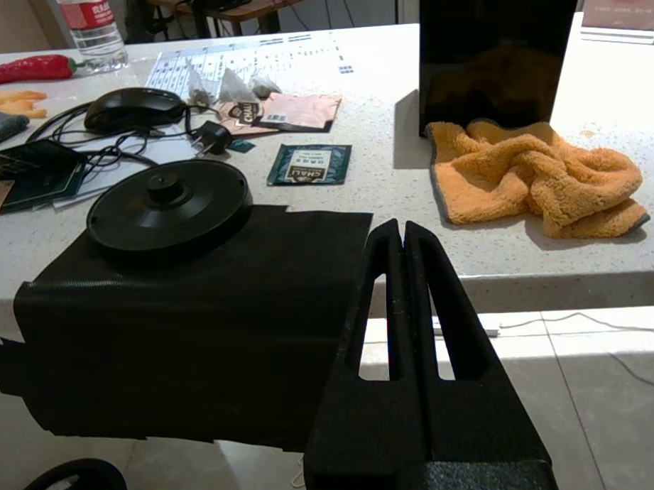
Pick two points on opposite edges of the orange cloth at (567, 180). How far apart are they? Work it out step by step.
True span ≈ 16.5 cm
Edges: (433, 177), (641, 182)
Apparent span = √((641 - 433)² + (182 - 177)²) = 208 px
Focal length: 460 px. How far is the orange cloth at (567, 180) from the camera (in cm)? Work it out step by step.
Depth = focal length × true span / apparent span = 460 × 16.5 / 208 = 36.5 cm
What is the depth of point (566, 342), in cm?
129.5
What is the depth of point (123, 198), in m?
0.40
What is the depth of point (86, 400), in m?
0.41
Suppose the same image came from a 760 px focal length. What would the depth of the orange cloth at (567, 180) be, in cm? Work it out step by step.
Depth = focal length × true span / apparent span = 760 × 16.5 / 208 = 60.3 cm
